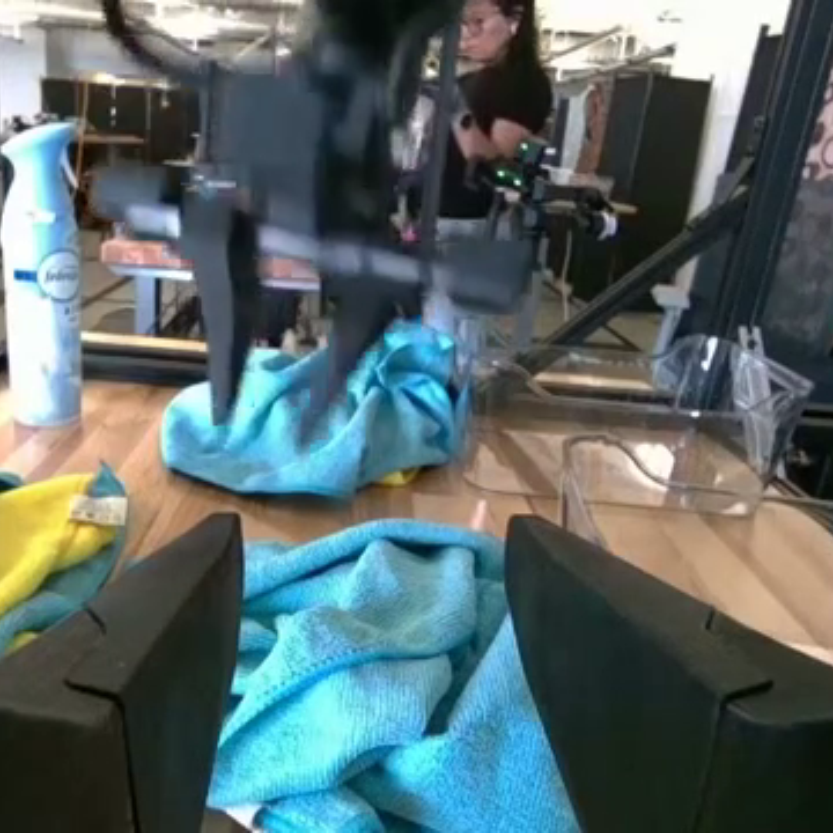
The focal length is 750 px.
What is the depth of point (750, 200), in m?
0.676
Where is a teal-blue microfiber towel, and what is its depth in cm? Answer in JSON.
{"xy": [385, 739], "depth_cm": 25.5}
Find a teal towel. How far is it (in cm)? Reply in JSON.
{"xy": [389, 431], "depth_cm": 58.6}
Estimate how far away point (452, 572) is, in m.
0.356
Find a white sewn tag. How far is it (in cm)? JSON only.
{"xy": [96, 510], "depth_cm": 43.2}
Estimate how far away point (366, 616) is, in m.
0.321
